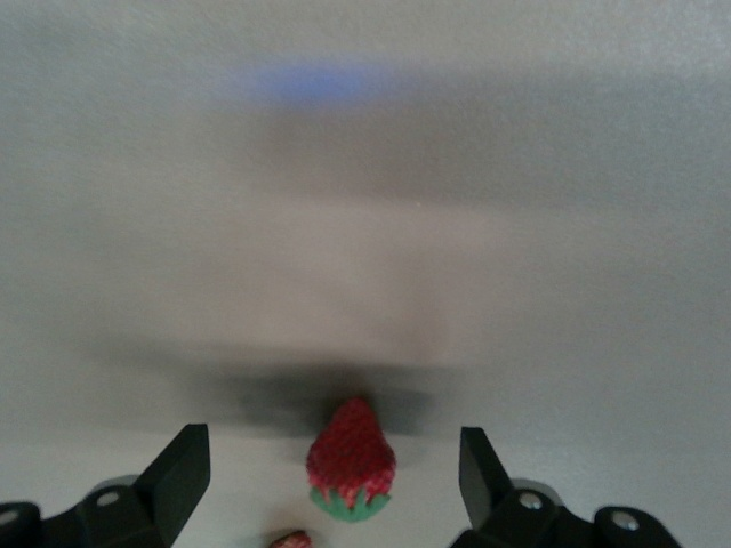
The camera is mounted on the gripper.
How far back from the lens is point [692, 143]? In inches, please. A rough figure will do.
The depth of point [692, 143] is 5 in.
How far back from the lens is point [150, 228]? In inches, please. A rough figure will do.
The depth of point [150, 228] is 5 in.
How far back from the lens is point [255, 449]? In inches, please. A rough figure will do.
The depth of point [255, 449] is 7 in.
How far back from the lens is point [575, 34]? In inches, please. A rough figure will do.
The depth of point [575, 34] is 4 in.
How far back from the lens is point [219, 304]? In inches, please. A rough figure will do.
The depth of point [219, 304] is 5 in.
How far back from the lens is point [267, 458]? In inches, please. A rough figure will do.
The depth of point [267, 458] is 7 in.
